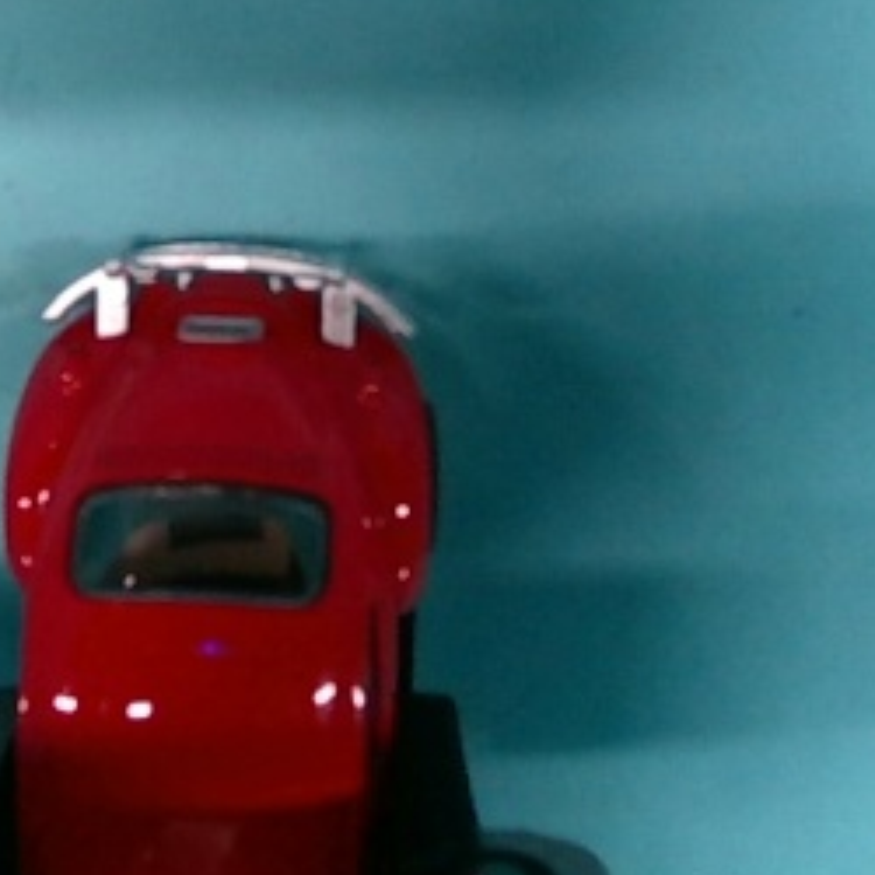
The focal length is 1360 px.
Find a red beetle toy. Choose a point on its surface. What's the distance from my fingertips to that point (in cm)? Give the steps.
Where the fingertips would meet: pixel (220, 775), depth ≈ 16.4 cm
Red beetle toy: pixel (218, 470), depth ≈ 12.7 cm
Forward = object depth − fingertip depth = 12.7 − 16.4 = -3.7 cm
Right of the fingertips ≈ 0.2 cm
Down from the fingertips ≈ -4.2 cm
Straight-line distance = √(forward² + right² + down²) = √((-3.7)² + 0.2² + (-4.2)²) = 5.6 cm
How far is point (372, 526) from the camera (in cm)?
13.2
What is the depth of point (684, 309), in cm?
15.9
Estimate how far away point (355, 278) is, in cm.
15.2
